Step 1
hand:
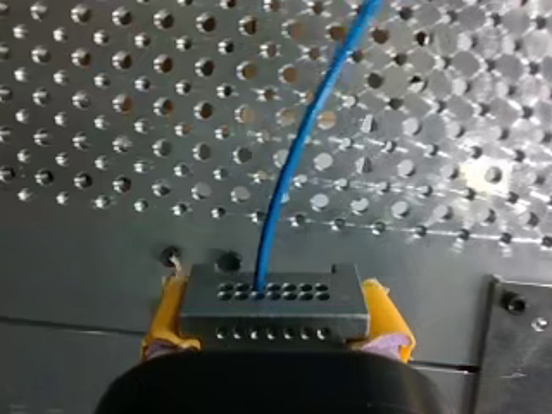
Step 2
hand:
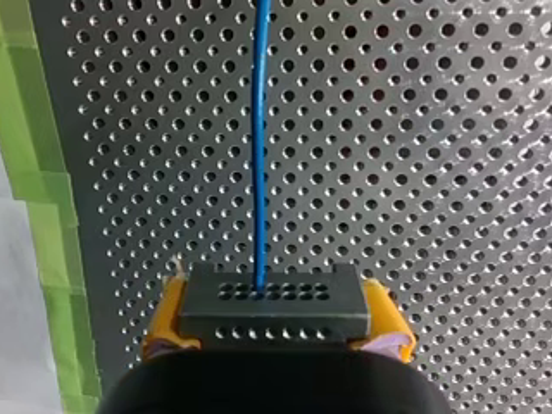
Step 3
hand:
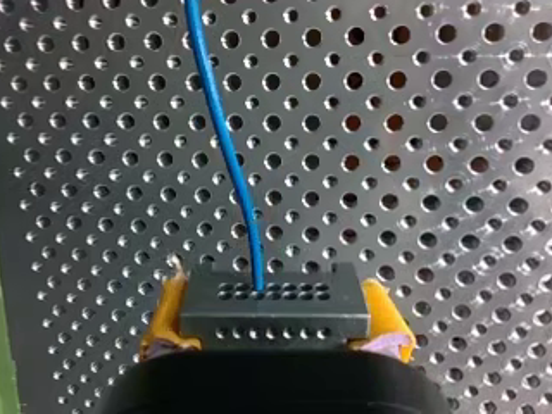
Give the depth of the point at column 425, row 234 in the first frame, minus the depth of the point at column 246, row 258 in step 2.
-15.8 centimetres.
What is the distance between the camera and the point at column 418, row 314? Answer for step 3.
28.5 centimetres.
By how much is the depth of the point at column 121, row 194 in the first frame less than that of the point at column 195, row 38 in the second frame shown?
8.9 centimetres.
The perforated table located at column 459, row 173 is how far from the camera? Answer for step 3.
25.7 centimetres.
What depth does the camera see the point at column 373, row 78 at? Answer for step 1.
24.8 centimetres.
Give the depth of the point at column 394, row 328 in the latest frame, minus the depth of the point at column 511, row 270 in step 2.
-28.2 centimetres.
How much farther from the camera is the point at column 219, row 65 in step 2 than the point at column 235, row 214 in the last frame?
7.0 centimetres.
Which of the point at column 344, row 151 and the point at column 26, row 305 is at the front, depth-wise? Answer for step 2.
The point at column 344, row 151.
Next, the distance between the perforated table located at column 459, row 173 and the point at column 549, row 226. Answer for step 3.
5.1 centimetres.
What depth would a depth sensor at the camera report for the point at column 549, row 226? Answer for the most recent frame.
25.7 centimetres.
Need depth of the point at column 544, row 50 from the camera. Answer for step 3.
23.4 centimetres.
